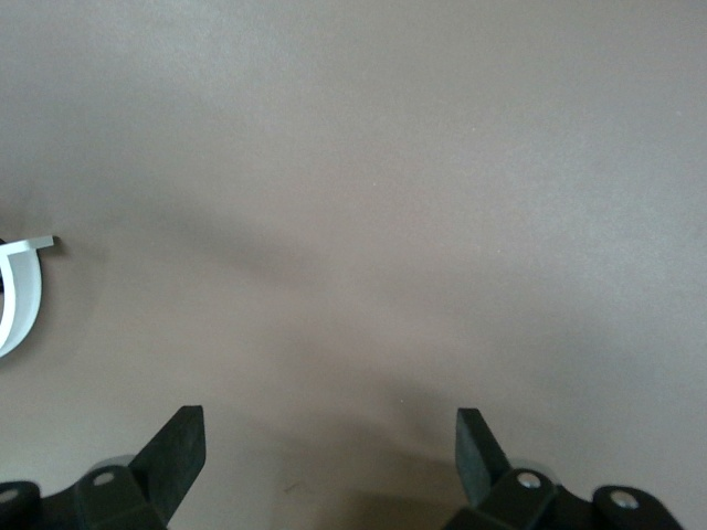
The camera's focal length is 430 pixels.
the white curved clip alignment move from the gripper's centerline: Left: 225 mm, up: 49 mm.
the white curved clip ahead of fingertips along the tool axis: 137 mm.
